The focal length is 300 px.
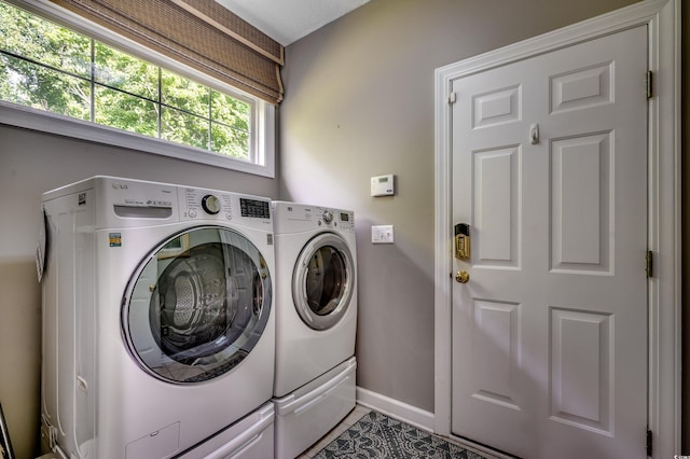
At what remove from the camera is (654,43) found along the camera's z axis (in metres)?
1.20

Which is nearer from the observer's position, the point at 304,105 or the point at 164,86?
the point at 164,86

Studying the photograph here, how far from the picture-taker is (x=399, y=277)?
1809 millimetres

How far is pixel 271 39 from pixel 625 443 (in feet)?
10.1

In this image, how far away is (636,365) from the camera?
4.00ft

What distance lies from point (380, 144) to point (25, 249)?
6.00 feet

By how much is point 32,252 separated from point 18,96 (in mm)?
717

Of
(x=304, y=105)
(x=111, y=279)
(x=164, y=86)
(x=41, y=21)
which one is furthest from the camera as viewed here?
(x=304, y=105)

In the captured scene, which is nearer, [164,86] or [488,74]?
[488,74]

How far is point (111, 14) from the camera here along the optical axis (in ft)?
5.01

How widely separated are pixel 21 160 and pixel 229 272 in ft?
3.49

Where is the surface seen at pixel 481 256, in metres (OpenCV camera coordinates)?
(0.70, 0.14, 1.55)

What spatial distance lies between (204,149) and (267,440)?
1.74m

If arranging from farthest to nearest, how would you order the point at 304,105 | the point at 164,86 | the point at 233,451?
the point at 304,105
the point at 164,86
the point at 233,451

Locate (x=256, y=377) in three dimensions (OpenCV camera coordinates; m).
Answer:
(-0.38, 0.63, 1.29)

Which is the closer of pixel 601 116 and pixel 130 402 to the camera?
pixel 130 402

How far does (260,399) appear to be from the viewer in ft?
4.33

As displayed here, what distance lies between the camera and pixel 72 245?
101 centimetres

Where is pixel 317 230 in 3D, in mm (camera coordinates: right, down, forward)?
(-144, 3, 1584)

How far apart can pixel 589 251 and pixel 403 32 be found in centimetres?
154

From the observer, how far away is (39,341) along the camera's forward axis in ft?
4.47

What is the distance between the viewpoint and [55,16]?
1452mm

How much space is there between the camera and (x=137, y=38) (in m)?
1.63
